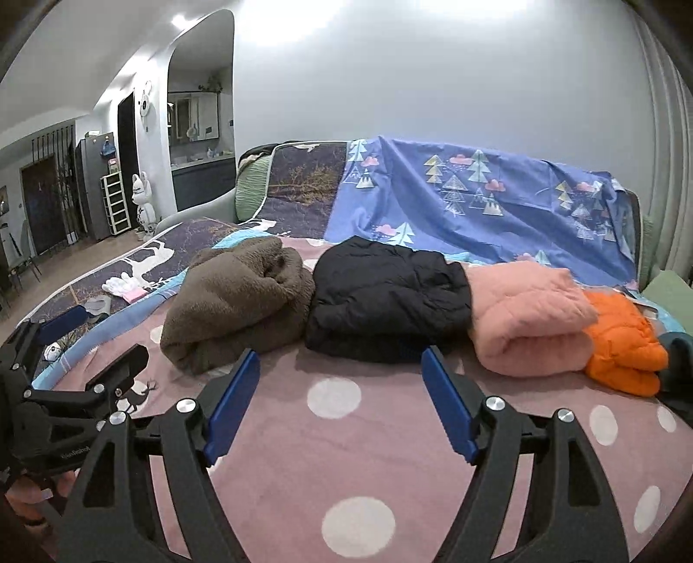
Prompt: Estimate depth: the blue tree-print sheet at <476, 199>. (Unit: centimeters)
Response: 94.7 cm

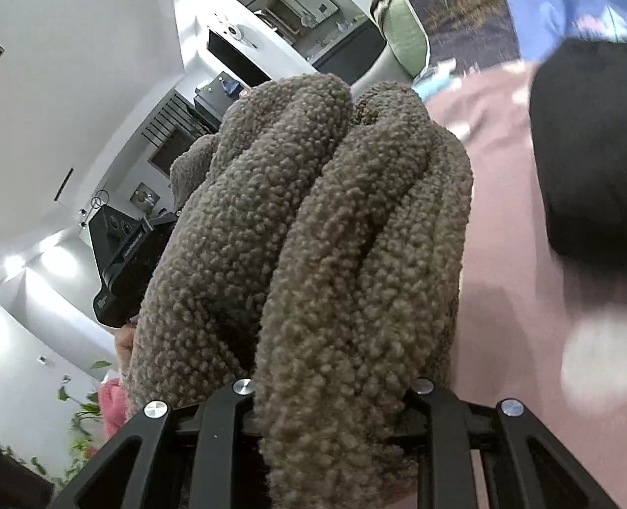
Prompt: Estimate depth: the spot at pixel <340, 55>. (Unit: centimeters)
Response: 252.9 cm

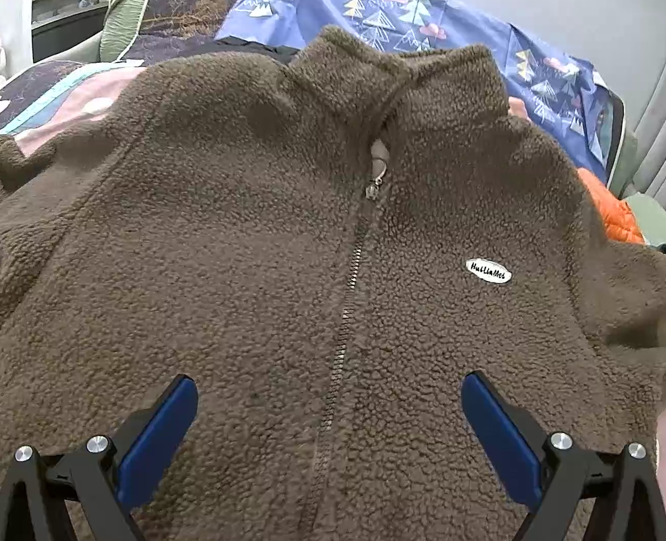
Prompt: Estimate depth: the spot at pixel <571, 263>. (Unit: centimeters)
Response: 23.8 cm

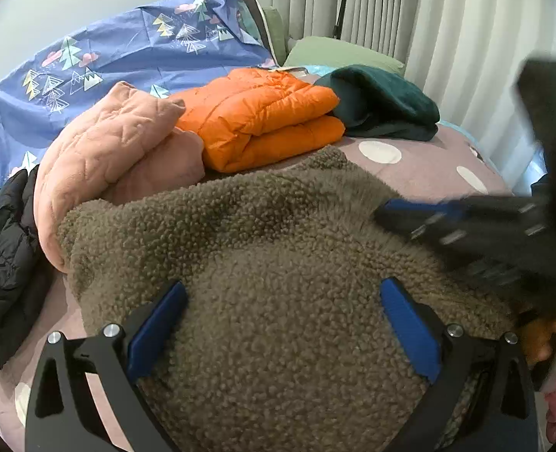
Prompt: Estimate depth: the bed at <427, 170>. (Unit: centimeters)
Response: 29.4 cm

